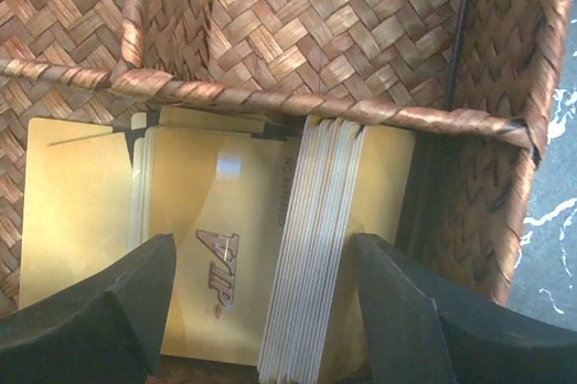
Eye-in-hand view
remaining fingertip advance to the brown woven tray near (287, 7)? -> 0.083 m
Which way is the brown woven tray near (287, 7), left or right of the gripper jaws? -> Right
